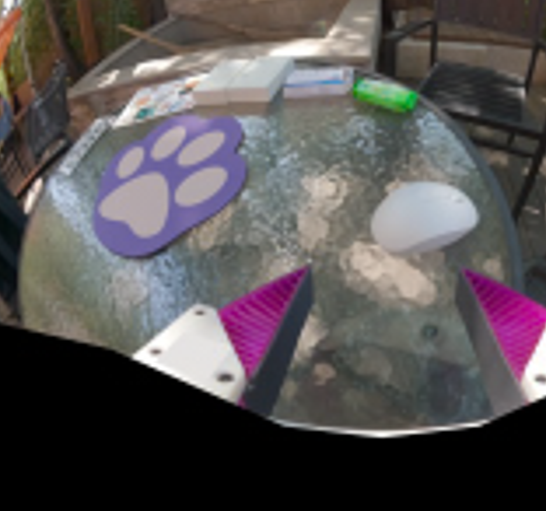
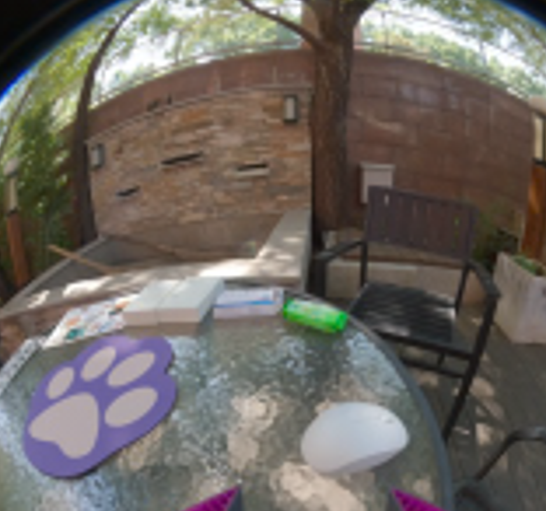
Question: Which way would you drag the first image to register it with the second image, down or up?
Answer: Down

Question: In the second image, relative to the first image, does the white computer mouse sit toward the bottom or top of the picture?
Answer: Bottom

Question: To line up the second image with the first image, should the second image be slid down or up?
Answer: Up

